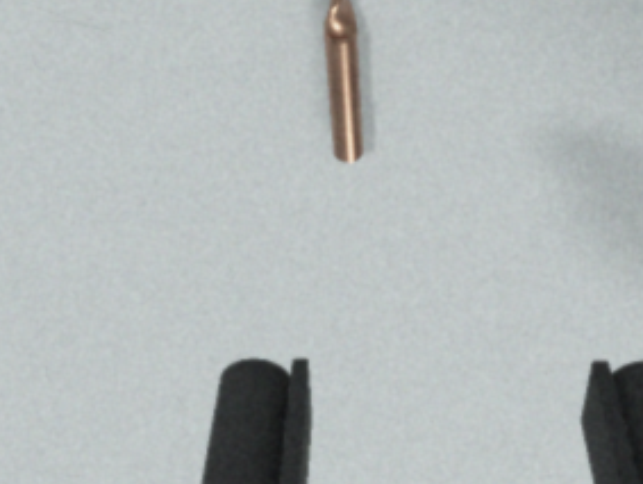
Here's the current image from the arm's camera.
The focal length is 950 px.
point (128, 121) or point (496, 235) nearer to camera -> Point (128, 121)
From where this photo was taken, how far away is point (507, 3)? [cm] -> 25cm
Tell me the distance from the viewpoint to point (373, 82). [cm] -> 26cm
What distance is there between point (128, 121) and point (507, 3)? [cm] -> 11cm
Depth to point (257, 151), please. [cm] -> 28cm
